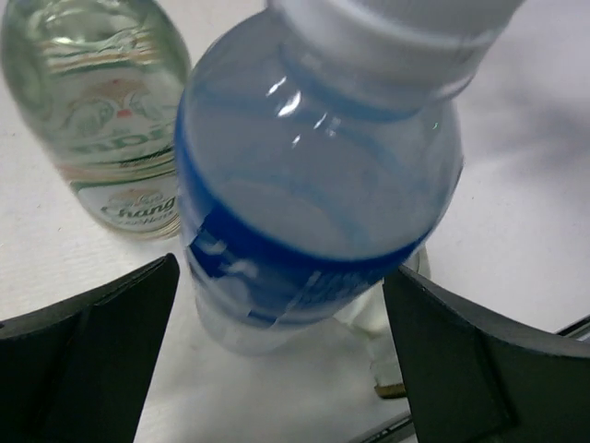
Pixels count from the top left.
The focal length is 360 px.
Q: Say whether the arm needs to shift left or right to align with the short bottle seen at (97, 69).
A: Left.
